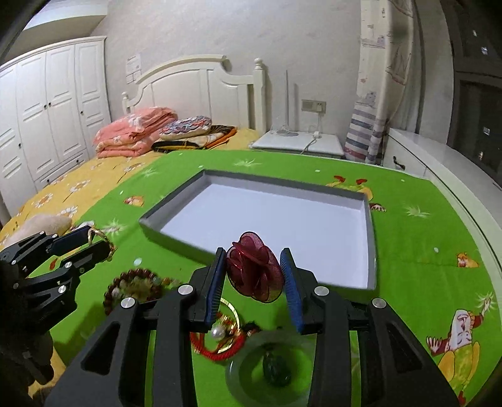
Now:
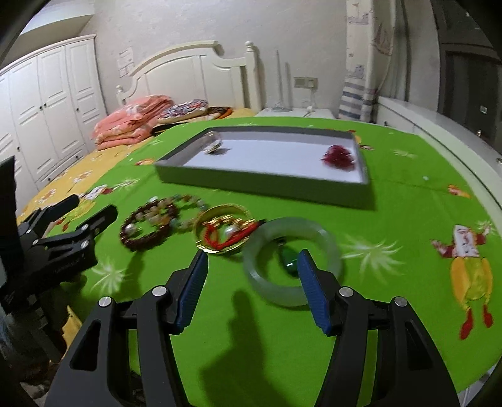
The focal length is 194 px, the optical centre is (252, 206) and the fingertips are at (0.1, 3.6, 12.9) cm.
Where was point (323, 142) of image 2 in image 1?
[331, 202]
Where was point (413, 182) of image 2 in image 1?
[423, 257]
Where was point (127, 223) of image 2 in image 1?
[112, 287]
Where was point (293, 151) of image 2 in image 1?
[295, 214]
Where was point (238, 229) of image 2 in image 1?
[225, 333]
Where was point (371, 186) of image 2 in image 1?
[377, 271]
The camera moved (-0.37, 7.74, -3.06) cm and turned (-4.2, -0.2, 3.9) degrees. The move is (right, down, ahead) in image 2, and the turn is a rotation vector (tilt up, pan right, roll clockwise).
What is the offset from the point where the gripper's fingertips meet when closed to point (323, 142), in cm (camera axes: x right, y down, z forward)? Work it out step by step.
Match in image 1: (331, 202)
Lens distortion: too large to triangulate
Depth by eye: about 31.3 cm
Right of the camera: about 12.5 cm
Down from the camera: about -11.3 cm
From the fingertips = (right, down, depth) - fingertips = (12.5, -11.3, 31.3) - (0.1, 3.6, 12.9) = (12.4, -14.9, 18.4) cm
If I closed now, would that point be between the fingertips? no
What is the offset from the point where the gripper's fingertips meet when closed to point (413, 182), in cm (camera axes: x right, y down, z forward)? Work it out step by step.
Match in image 1: (423, 257)
Lens distortion: too large to triangulate
Depth by eye: about 21.4 cm
Right of the camera: about 24.1 cm
Down from the camera: about -3.7 cm
From the fingertips = (right, down, depth) - fingertips = (24.1, -3.7, 21.4) - (0.1, 3.6, 12.9) = (24.0, -7.3, 8.5) cm
If I closed now, would that point be between the fingertips? no
